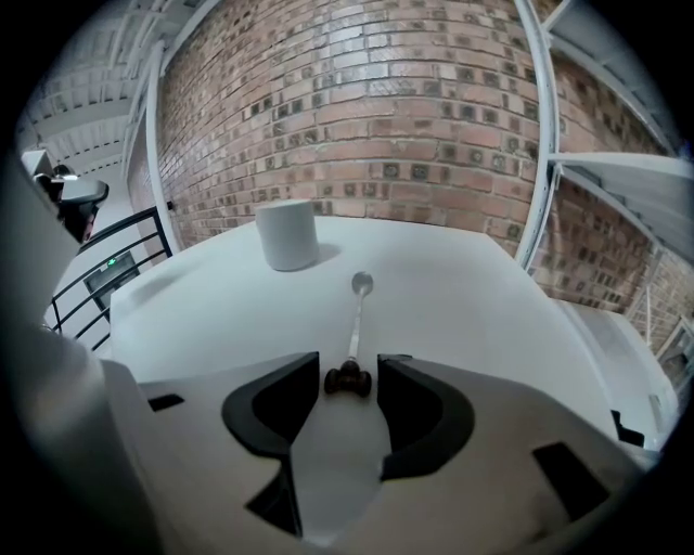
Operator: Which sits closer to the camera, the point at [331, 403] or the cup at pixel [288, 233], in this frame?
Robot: The point at [331, 403] is closer.
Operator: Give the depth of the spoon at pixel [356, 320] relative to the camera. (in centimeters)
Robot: About 15.6 cm from the camera.
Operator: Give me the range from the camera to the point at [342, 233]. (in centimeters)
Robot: I'd estimate 38.8 cm.
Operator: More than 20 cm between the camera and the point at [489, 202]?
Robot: yes
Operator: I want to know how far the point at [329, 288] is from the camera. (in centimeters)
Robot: Its depth is about 20.1 cm.
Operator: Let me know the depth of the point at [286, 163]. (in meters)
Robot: I'd estimate 0.516 m.
